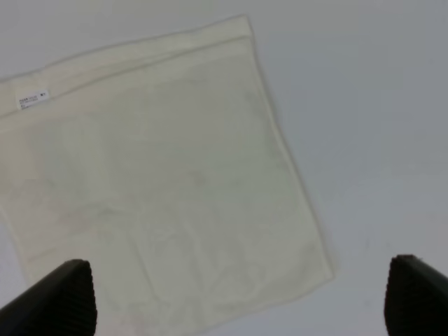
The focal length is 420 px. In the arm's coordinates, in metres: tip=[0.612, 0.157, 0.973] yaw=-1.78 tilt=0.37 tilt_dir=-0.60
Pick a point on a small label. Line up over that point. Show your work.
Small label: at (32, 100)
Spot straight below the gripper: (188, 189)
Gap right in the picture ≈ -0.128 m
Gap up in the picture ≈ 0.076 m
Picture right, in the arm's axes = (cos(yaw), sin(yaw)) = (cos(-1.78), sin(-1.78)) = (-0.208, -0.978)
Picture up, in the arm's axes = (-sin(yaw), cos(yaw)) = (0.978, -0.208)
Move = gap right × picture right + gap up × picture up = -0.128 × (-0.208, -0.978) + 0.076 × (0.978, -0.208) = (0.101, 0.109) m
New position = tip + move = (0.612, 0.157) + (0.101, 0.109) = (0.713, 0.266) m
Distance to move = √(0.101² + 0.109²) = 0.149 m
Lined up before moving (within 0.02 m)? 0.149 ≥ 0.02, so no
